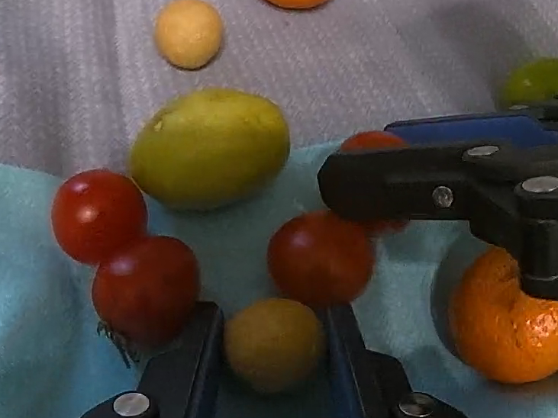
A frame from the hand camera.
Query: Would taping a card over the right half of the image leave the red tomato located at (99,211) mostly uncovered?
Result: yes
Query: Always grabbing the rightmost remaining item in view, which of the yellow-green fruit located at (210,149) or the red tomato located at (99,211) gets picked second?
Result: the red tomato
